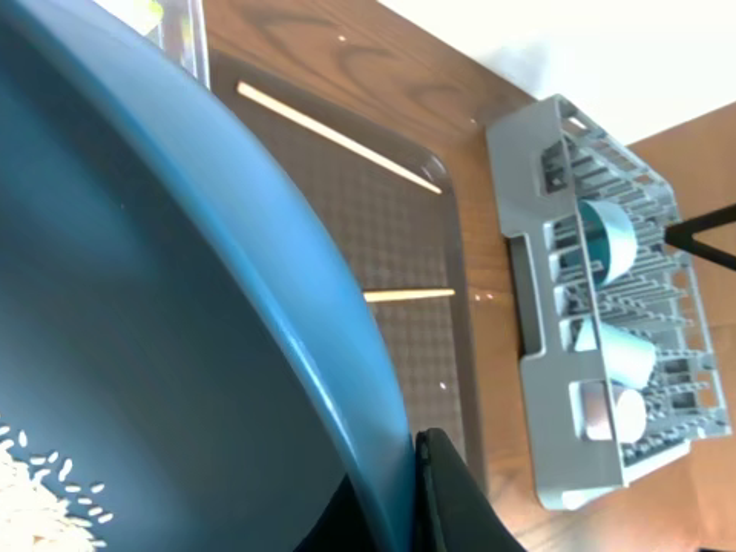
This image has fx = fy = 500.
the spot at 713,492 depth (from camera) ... 878 mm.
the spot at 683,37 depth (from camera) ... 689 mm.
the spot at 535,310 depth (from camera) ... 576 mm.
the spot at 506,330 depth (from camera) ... 583 mm.
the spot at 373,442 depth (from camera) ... 68 mm.
